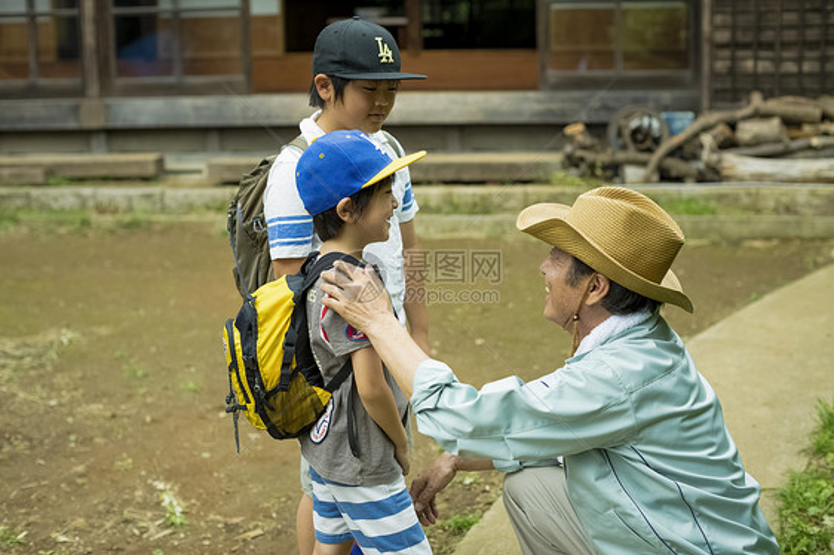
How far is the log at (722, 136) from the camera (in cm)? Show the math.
Opposite edges: (717, 124), (731, 146)
True span ≈ 21.9 cm
Span in the image = sqrt((731 - 717)^2 + (146 - 124)^2) = 26 px
Focal length ≈ 950 px
Depth = focal length * true span / span in the image = 950 * 21.9 / 26 = 800.2 cm
